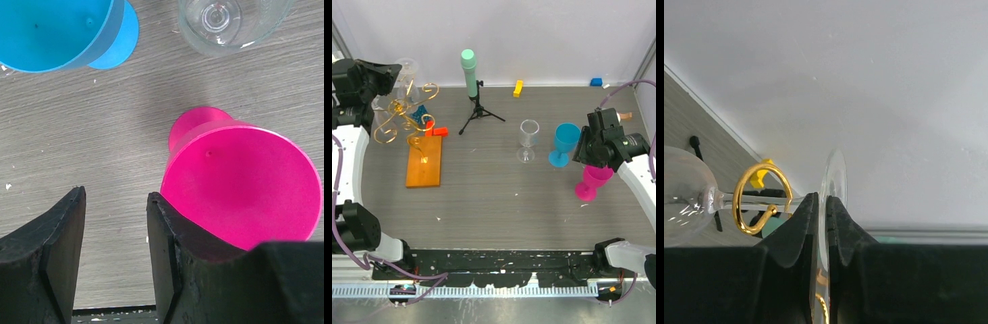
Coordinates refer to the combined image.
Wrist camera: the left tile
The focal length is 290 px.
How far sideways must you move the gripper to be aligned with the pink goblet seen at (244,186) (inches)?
right 2.9 in

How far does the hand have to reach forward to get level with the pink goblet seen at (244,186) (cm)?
~1.4 cm

